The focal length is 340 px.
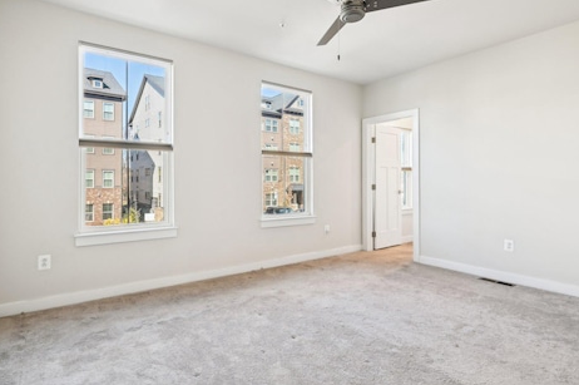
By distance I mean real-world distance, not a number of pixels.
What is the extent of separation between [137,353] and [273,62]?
370 cm

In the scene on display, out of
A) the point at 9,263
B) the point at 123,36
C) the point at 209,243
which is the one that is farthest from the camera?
the point at 209,243

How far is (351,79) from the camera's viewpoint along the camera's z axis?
537cm

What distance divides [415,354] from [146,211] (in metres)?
2.80

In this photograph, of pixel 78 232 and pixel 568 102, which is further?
pixel 568 102

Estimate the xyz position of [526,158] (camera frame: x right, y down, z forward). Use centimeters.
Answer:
(262, -39, 400)

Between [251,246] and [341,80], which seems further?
[341,80]

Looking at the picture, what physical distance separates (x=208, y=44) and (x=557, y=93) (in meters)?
3.82

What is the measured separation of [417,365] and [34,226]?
319 cm

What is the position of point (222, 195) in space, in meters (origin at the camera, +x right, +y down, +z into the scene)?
(-0.83, 0.02, 4.07)

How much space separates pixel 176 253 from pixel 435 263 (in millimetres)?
3420

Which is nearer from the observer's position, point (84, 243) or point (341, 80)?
point (84, 243)

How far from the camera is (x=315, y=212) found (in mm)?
5078

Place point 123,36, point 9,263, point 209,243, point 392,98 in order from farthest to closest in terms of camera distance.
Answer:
point 392,98
point 209,243
point 123,36
point 9,263

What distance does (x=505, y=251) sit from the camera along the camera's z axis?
13.8 ft

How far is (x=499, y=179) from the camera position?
4.22m

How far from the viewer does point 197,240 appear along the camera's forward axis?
3865 mm

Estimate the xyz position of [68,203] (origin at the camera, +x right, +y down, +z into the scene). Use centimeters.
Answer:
(-206, 10, 299)

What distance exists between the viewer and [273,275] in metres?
4.22

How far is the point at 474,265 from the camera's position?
4.47 meters

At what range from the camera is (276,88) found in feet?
15.3

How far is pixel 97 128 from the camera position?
319 cm

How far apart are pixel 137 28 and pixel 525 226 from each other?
4.75m
